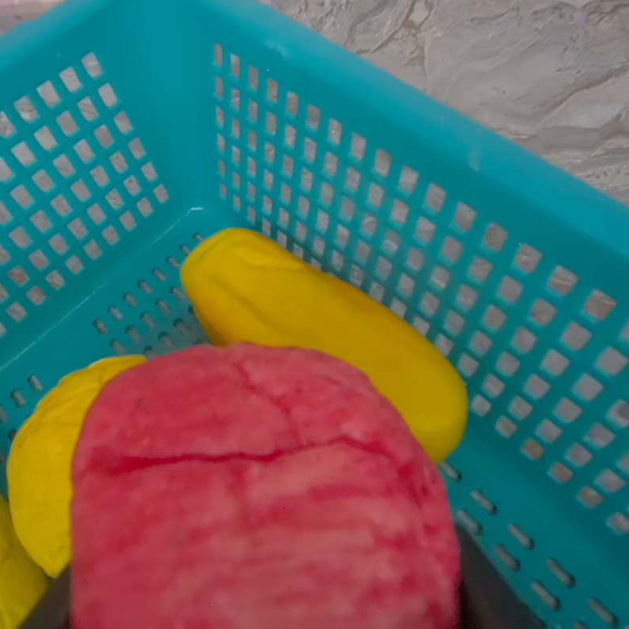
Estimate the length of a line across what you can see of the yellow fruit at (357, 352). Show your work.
True span ≈ 12.3 cm
Edges: (185, 261), (467, 411)
Span in pixels = √((467 − 185)² + (411 − 261)²) = 319 px
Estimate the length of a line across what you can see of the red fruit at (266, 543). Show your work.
True span ≈ 5.4 cm
Edges: (72, 543), (456, 543)
Span in pixels = 456 − 72 = 384 px
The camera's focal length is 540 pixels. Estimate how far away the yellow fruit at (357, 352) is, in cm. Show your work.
Distance = focal length × true span / span in pixels = 540 × 12.3 / 319 = 20.8 cm
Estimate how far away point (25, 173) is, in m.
0.23
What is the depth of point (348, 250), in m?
0.22
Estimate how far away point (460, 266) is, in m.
0.18
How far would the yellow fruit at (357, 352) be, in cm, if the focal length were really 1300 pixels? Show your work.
Distance = focal length × true span / span in pixels = 1300 × 12.3 / 319 = 50.1 cm
